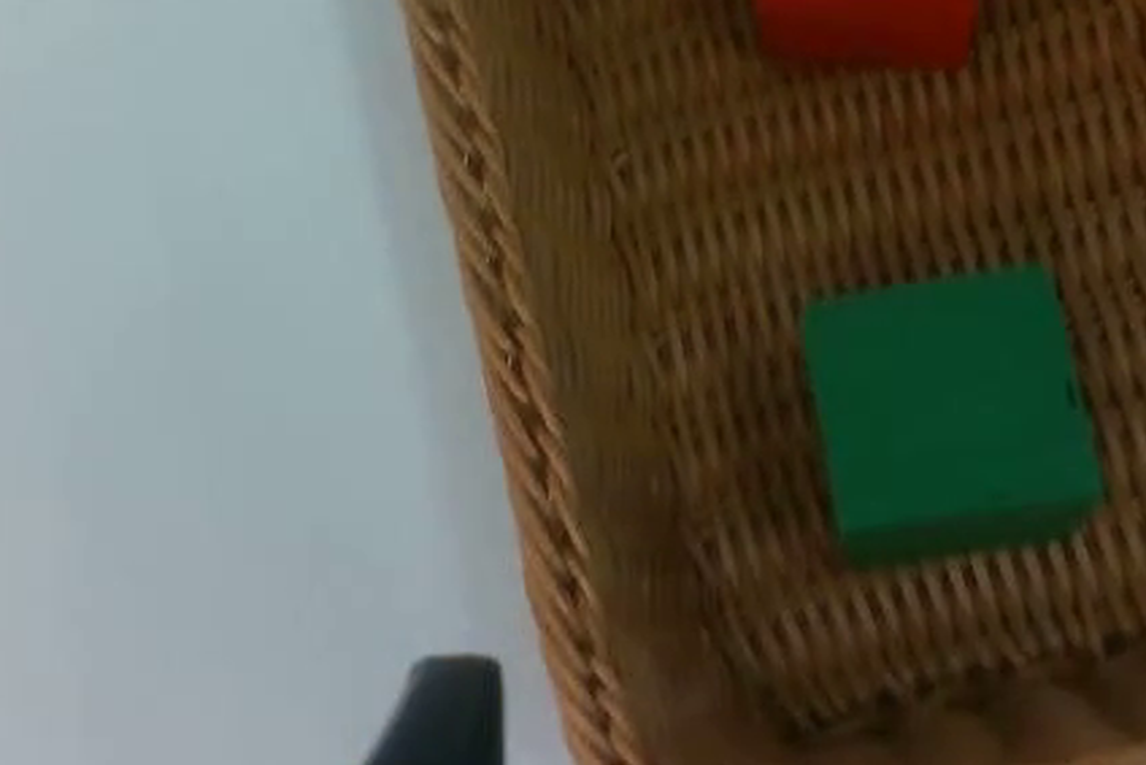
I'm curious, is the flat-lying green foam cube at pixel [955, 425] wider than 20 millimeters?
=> Yes
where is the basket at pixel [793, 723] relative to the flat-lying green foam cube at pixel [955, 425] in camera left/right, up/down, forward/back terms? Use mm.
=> 25 left, then 68 down, then 39 forward
